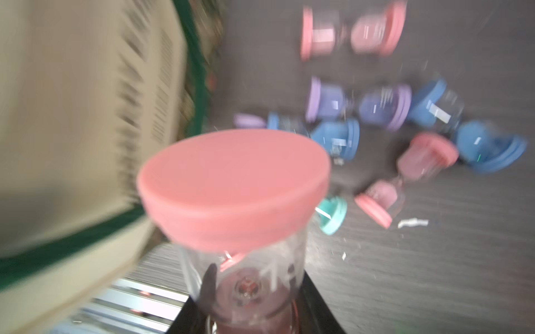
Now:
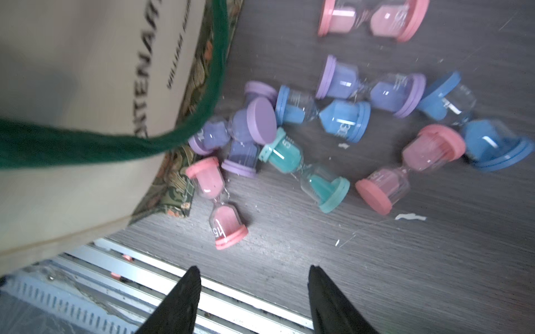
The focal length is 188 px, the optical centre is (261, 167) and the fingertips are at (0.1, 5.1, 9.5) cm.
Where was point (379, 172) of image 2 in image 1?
[376, 186]
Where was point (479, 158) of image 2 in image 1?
[473, 161]
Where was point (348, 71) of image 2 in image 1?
[334, 92]
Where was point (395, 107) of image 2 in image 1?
[384, 122]
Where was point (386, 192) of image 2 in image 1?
[385, 207]
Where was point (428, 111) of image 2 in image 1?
[417, 120]
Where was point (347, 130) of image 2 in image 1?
[339, 152]
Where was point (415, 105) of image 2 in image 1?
[404, 118]
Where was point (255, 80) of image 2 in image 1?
[242, 112]
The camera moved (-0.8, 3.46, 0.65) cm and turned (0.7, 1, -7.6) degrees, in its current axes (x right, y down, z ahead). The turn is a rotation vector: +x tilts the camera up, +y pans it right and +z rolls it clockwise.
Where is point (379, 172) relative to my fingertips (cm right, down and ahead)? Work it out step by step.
Match in image 1: (376, 186)
Lens distortion: small
Corrected for the turn = (376, 186) rotated by (-0.7, -1, 7.6) degrees = (368, 203)
Parallax in y = 203 - 172 = 31 px
Pixels from centre = 203 - 167 = 36 px
Depth = (focal length * move down - pixels from centre * move ahead) / parallax = (188 * 3.46 - 36 * 0.65) / 31 = (650.48 - 23.4) / 31 = 627.08 / 31 = 20.2 cm
Right of the camera = (x - centre x) * depth / focal length = (379 - 261) * 20.2 / 188 = 12.7 cm
Down from the camera = (y - centre y) * depth / focal length = (172 - 167) * 20.2 / 188 = 0.5 cm
From the fingertips = (right, down, depth) - fingertips = (12.7, 0.5, 20.2) - (0.1, 5.1, 9.5) = (12.6, -4.6, 10.7) cm
Between the fingers? no
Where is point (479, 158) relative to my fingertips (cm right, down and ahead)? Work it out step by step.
Match in image 1: (473, 161)
Lens distortion: small
Corrected for the turn = (473, 161) rotated by (-0.7, -1, 7.6) degrees = (465, 191)
Parallax in y = 191 - 158 = 33 px
Pixels from centre = 191 - 167 = 24 px
Depth = (focal length * move down - pixels from centre * move ahead) / parallax = (188 * 3.46 - 24 * 0.65) / 33 = (650.48 - 15.6) / 33 = 634.88 / 33 = 19.2 cm
Right of the camera = (x - centre x) * depth / focal length = (479 - 261) * 19.2 / 188 = 22.3 cm
Down from the camera = (y - centre y) * depth / focal length = (158 - 167) * 19.2 / 188 = -0.9 cm
From the fingertips = (right, down, depth) - fingertips = (22.3, -0.9, 19.2) - (0.1, 5.1, 9.5) = (22.2, -6.0, 9.7) cm
Between the fingers? no
